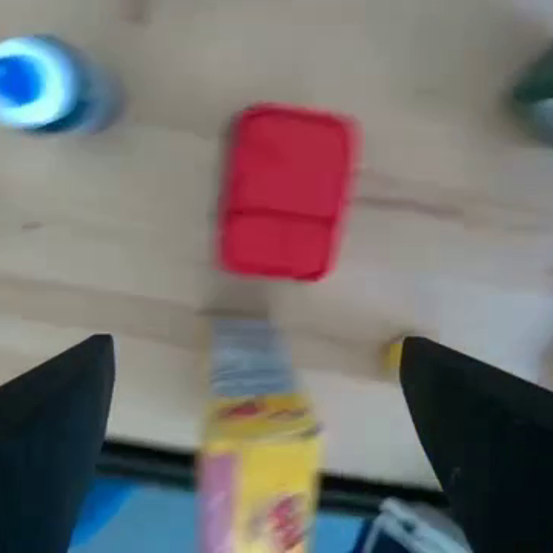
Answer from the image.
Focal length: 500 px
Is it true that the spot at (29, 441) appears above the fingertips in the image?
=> no
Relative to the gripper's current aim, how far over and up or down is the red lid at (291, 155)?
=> right by 1.7cm, up by 3.1cm
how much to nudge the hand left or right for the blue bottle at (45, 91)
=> left by 6.7cm
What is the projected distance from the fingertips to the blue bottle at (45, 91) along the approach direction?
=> around 7.9cm
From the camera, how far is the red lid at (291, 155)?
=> around 18.5cm
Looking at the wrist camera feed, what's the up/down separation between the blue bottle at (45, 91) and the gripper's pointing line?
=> up by 5.4cm
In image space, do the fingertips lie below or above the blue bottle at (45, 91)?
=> below
